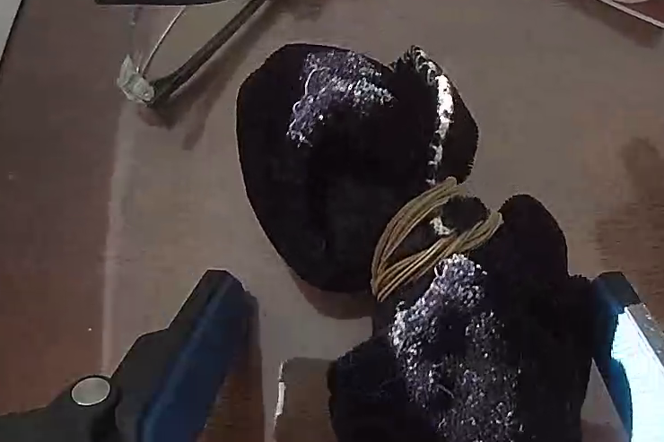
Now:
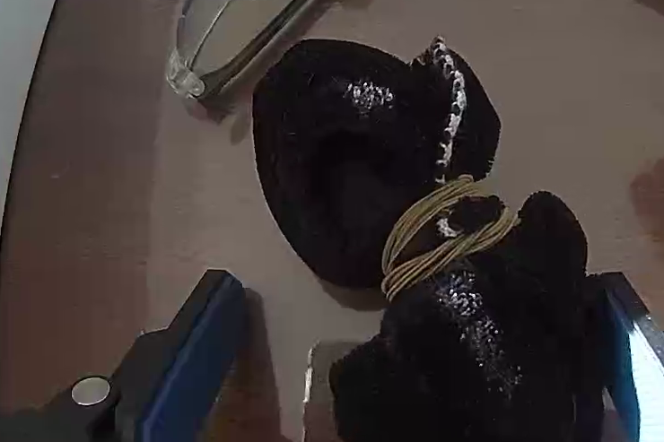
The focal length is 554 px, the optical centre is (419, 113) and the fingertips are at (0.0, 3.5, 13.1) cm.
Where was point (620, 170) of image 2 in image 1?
[568, 182]
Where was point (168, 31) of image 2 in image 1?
[124, 39]
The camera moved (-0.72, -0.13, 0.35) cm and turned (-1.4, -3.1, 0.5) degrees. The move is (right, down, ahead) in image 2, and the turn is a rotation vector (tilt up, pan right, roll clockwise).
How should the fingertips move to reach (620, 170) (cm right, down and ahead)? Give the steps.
Same point in image 1: (568, 182)
Lens distortion: too large to triangulate
Depth by eye ≈ 13.9 cm
Right of the camera ≈ 5.3 cm
Down from the camera ≈ 1.5 cm
From the fingertips = (right, down, depth) − fingertips = (5.3, 1.5, 13.9) − (0.0, 3.5, 13.1) = (5.3, -2.0, 0.8) cm
If I closed now, would that point be between the fingertips? no
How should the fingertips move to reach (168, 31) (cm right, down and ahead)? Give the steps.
Same point in image 1: (124, 39)
Lens distortion: too large to triangulate
Depth by eye ≈ 15.6 cm
Right of the camera ≈ -7.7 cm
Down from the camera ≈ -2.5 cm
From the fingertips = (right, down, depth) − fingertips = (-7.7, -2.5, 15.6) − (0.0, 3.5, 13.1) = (-7.7, -6.0, 2.5) cm
If I closed now, would that point be between the fingertips? no
